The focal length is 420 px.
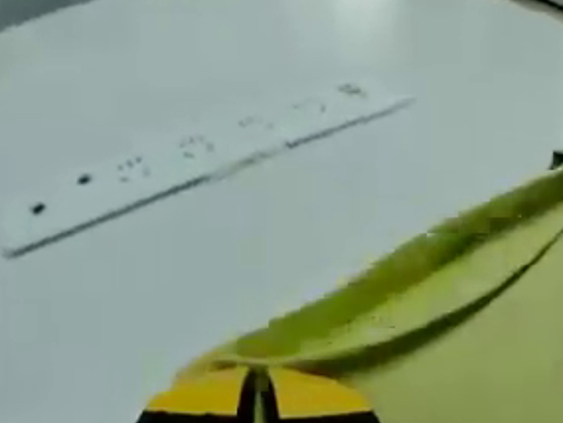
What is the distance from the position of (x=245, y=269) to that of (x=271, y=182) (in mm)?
63

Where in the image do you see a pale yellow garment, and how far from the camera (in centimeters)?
[554,340], 13.6 centimeters

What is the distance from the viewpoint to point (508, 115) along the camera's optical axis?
0.936 feet

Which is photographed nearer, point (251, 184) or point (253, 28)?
point (251, 184)

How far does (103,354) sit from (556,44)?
1.879ft

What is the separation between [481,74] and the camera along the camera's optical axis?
341mm

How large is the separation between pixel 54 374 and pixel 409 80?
32.3 centimetres

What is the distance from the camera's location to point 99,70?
1.229 feet

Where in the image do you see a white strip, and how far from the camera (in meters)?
(198,153), 0.256 meters

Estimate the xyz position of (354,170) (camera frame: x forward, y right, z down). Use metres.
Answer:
(0.239, 0.042, -0.023)

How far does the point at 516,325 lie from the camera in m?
0.143

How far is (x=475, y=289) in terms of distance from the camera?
154 mm

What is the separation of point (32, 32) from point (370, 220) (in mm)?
609

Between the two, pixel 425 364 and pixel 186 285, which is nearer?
pixel 425 364

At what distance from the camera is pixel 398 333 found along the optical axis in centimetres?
14.1

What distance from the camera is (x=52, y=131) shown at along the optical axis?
28.9 cm

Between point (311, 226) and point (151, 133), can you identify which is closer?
point (311, 226)

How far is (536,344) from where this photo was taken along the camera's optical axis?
0.445 ft

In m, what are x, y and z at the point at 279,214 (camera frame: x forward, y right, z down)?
(0.213, -0.001, 0.001)
